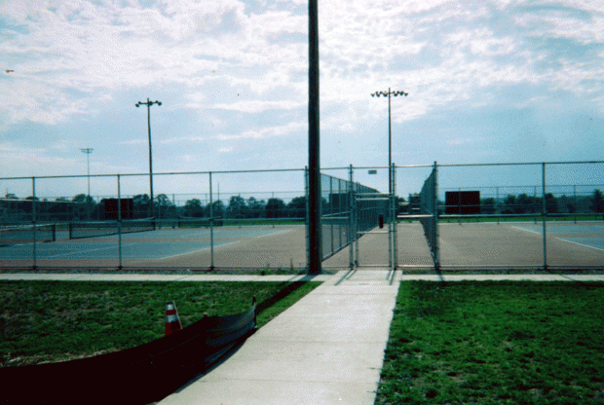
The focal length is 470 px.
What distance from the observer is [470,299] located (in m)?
8.61

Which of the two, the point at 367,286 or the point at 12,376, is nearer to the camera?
the point at 12,376

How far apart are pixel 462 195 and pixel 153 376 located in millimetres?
12471

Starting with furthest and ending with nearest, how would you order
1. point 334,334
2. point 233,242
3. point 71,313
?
point 233,242
point 71,313
point 334,334

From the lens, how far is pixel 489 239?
2280 centimetres

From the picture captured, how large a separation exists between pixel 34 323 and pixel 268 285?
476 centimetres

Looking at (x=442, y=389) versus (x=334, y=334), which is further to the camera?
(x=334, y=334)

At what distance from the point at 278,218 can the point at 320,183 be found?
370 centimetres

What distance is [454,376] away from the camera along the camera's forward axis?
4.97m

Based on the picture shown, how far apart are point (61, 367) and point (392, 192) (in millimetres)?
9887

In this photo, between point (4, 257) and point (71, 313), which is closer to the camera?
point (71, 313)

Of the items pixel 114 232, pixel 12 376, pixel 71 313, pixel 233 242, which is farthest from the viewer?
pixel 114 232

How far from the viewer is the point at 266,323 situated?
7426 millimetres

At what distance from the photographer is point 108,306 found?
9031mm

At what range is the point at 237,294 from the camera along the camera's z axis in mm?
9875

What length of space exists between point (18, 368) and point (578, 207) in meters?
15.1

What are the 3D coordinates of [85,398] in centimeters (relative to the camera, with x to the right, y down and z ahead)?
(-182, 165, 393)

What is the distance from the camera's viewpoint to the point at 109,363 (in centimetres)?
401

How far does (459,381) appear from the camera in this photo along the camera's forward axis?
484 cm

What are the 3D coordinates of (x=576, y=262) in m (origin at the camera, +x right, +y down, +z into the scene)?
(8.13, 1.78, 13.87)

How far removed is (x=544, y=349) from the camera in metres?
5.70

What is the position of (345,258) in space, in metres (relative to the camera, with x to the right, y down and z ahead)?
(1.52, 1.97, 16.42)

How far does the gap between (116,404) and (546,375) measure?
4.27 metres
